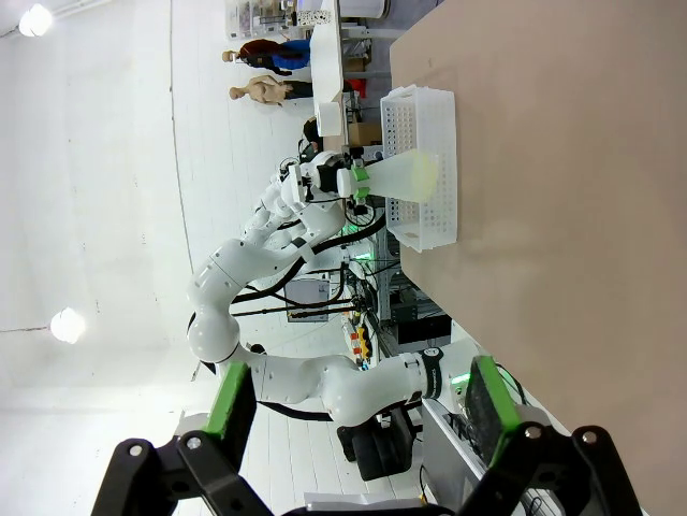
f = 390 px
Need depth of pixel (383, 383) from the camera. Report lengths in cm. Tell me briefly. About 83 centimetres.
Estimate the distance between the camera and pixel (547, 148). Report lengths in cm. Tell me briefly. It's 40 centimetres away.
how far behind pixel (66, 490), depth-wise, is pixel (368, 27)? Report lengths in cm. Tell me briefly. By about 109 centimetres.
I'd like to know how much farther pixel (92, 459) is than pixel (563, 202) from where the camera is. Report lengths in cm. Tell me briefly. by 242 centimetres
Please tell me the depth of pixel (256, 74) as seen from the camera. Report lengths in cm. Tell me briefly. 383 centimetres, roughly.
